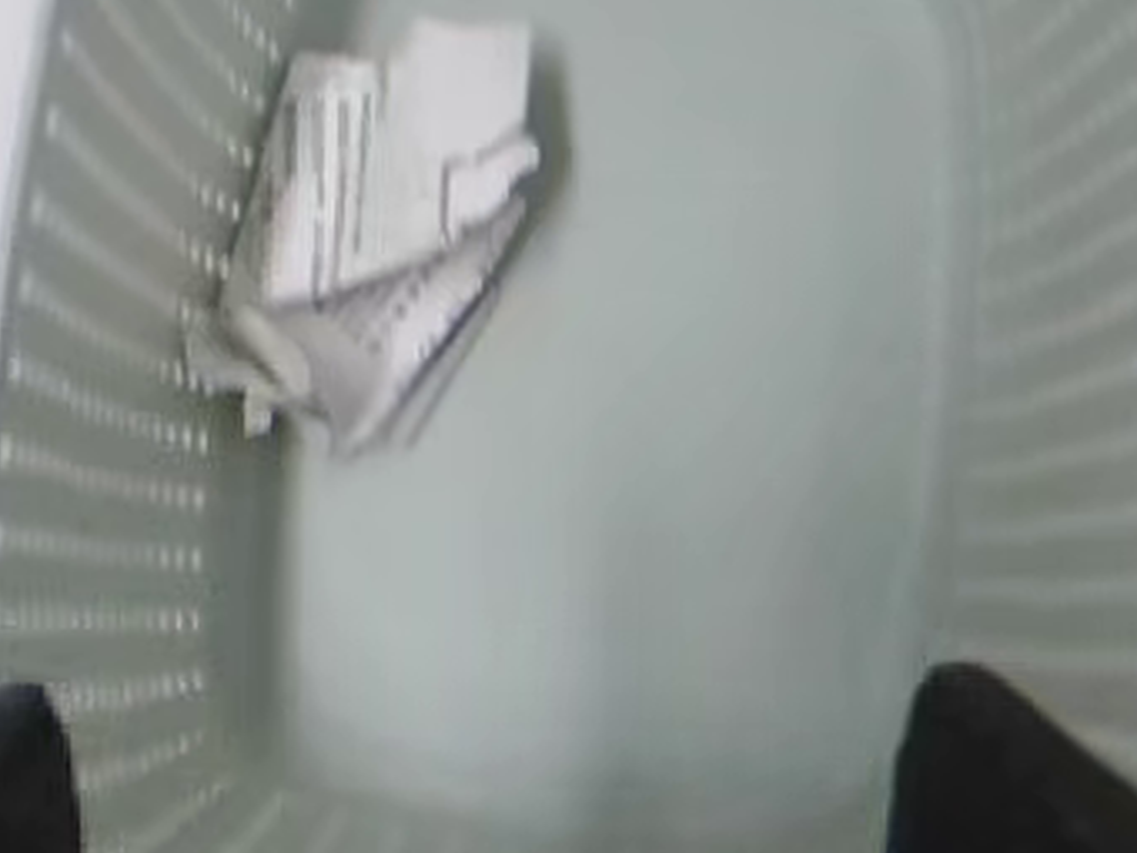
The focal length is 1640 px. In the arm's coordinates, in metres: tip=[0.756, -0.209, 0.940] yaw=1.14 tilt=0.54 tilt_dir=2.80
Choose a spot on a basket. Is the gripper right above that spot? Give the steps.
Basket: at (486, 737)
Where the gripper would land: (524, 714)
Gap right in the image: about -0.007 m
Gap up in the image: about -0.004 m
Image right, in the arm's axes = (cos(yaw), sin(yaw)) = (cos(1.14), sin(1.14)) = (0.418, 0.909)
Image up, in the arm's axes = (-sin(yaw), cos(yaw)) = (-0.909, 0.418)
Move = gap right * image right + gap up * image up = -0.007 * (0.418, 0.909) + (-0.004) * (-0.909, 0.418) = (0.001, -0.008) m
Target = tip + move = (0.756, -0.209) + (0.001, -0.008) = (0.757, -0.217) m
Distance to move = sqrt(0.001^2 + (-0.008)^2) = 0.008 m
Lined up (within 0.02 m)? 0.008 < 0.02, so yes
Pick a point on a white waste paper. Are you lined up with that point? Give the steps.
White waste paper: at (382, 219)
Where the gripper would land: (524, 714)
Gap right in the image: about -0.022 m
Gap up in the image: about 0.082 m
Image right, in the arm's axes = (cos(yaw), sin(yaw)) = (cos(1.14), sin(1.14)) = (0.418, 0.909)
Image up, in the arm's axes = (-sin(yaw), cos(yaw)) = (-0.909, 0.418)
Move = gap right * image right + gap up * image up = -0.022 * (0.418, 0.909) + 0.082 * (-0.909, 0.418) = (-0.084, 0.014) m
Target = tip + move = (0.756, -0.209) + (-0.084, 0.014) = (0.672, -0.195) m
Distance to move = sqrt((-0.084)^2 + 0.014^2) = 0.085 m
Lined up (within 0.02 m)? 0.085 >= 0.02, so no
